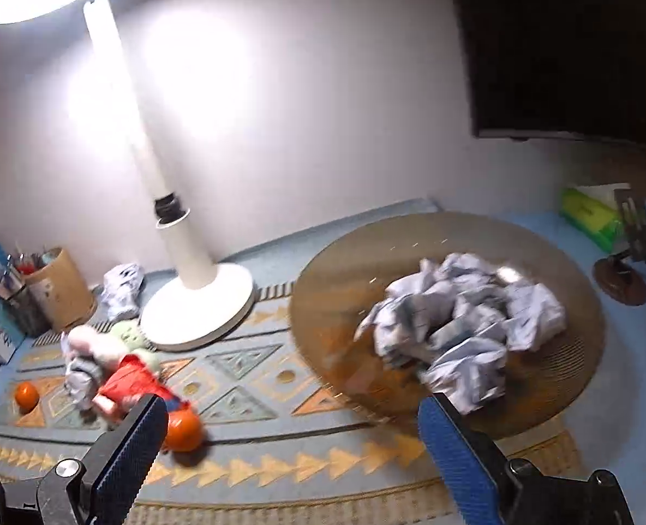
Prompt: Which of these two is further from the camera: the woven basket seen at (330, 293), the orange seen at (183, 431)? Use a full sentence.
Response: Looking at the woven basket seen at (330, 293) and the orange seen at (183, 431), the one further back is the woven basket.

Prompt: From the camera, how far is the white desk lamp seen at (199, 299) (m)? Use a full sentence.
Response: The distance between the lens and the white desk lamp seen at (199, 299) is 0.403 m.

Prompt: At what distance from the camera does the spot at (536, 455) appear (m)? Use a full sentence.
Response: Along the camera's viewing axis, the spot at (536, 455) is 0.184 m out.

